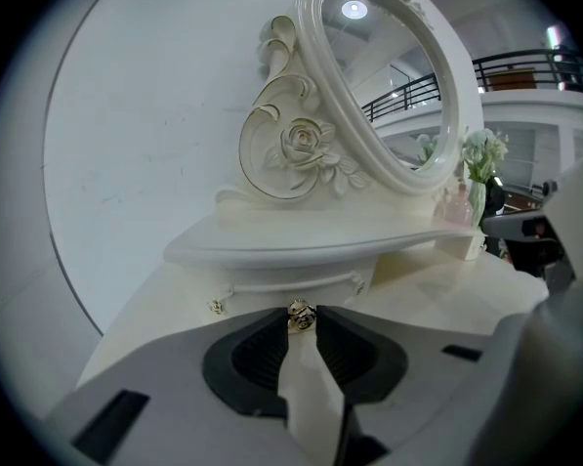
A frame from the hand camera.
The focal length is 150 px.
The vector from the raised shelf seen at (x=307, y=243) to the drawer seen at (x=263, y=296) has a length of 6 cm.
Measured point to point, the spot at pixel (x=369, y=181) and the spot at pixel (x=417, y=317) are 23 cm apart.
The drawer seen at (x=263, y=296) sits 11 cm from the camera.
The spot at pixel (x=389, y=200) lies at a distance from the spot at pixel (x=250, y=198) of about 26 cm.
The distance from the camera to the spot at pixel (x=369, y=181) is 24 cm.
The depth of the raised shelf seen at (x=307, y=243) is 10 cm.
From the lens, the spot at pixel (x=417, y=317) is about 14 cm away.
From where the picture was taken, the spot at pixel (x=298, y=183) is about 21 cm away.
